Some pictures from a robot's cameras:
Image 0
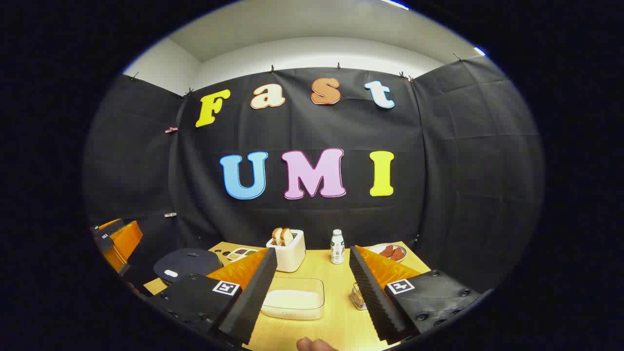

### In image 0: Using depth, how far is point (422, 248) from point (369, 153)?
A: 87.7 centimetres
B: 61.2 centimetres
A

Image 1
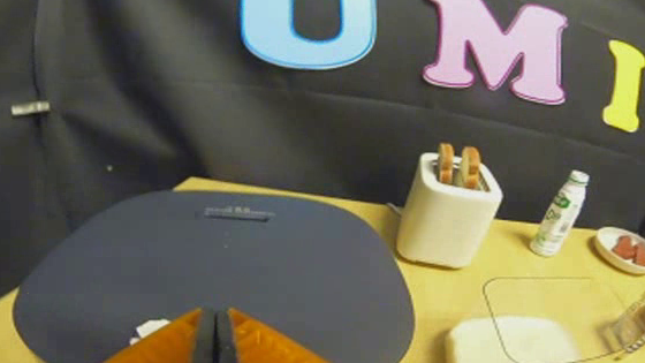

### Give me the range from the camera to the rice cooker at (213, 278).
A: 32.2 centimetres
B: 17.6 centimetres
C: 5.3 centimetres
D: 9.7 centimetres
B

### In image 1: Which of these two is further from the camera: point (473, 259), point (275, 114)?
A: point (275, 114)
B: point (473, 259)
A

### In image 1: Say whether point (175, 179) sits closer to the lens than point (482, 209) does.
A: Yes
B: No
B

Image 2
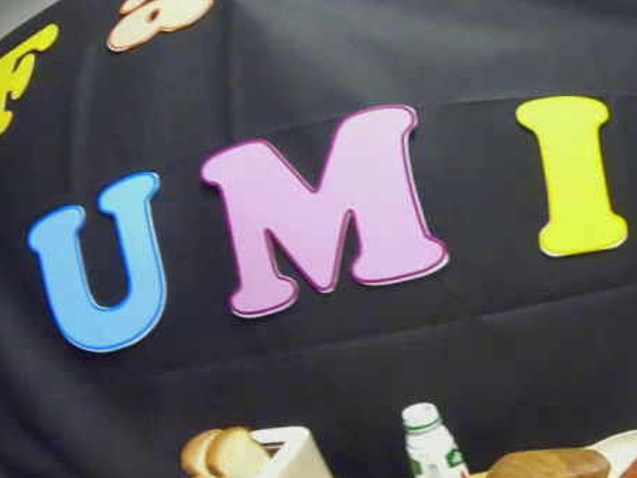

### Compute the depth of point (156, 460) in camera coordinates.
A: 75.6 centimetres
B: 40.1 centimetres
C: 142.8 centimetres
A

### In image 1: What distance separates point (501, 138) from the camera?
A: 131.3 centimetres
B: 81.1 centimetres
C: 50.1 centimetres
B

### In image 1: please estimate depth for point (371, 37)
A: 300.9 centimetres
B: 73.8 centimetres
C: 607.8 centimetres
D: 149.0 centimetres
B

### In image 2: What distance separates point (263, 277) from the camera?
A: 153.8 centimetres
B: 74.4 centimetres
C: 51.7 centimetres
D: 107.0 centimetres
B

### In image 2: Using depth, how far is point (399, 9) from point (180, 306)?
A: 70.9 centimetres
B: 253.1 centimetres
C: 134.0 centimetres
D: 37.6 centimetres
A

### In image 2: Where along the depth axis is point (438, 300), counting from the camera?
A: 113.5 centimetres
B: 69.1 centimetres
B

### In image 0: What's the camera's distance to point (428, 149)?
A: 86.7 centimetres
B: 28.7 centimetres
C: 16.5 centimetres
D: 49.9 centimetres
A

